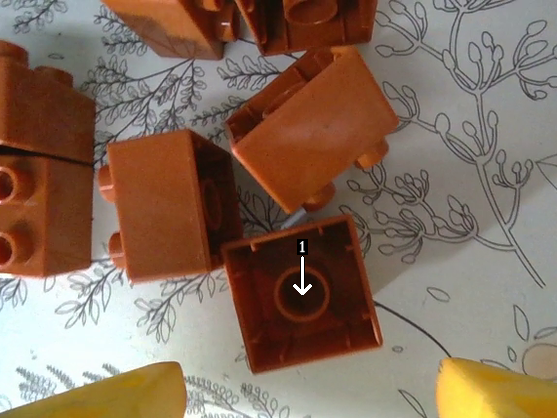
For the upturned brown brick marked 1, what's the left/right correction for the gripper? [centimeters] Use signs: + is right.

-0.2

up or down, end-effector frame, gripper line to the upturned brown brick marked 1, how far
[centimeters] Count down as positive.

-1.6

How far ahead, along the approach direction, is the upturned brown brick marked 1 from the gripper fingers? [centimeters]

1.3

